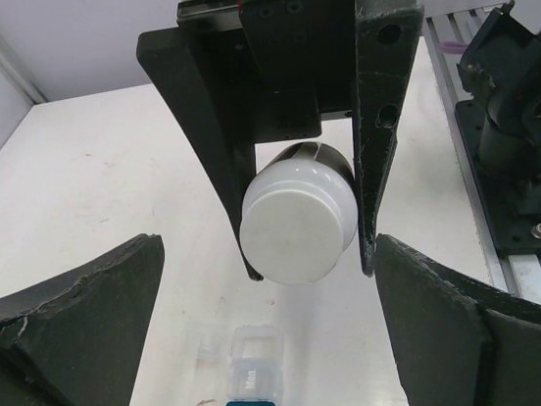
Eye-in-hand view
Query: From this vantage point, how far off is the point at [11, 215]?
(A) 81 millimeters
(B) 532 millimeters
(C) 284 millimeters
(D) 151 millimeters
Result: B
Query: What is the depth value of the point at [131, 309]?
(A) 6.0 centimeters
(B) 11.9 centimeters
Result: B
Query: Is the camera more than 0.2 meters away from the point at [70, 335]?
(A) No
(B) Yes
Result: A
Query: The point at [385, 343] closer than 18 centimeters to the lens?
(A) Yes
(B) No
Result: B
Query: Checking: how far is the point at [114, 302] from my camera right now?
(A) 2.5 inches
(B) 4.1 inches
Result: B
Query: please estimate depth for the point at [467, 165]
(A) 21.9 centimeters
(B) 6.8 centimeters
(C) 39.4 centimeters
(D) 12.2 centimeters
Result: C
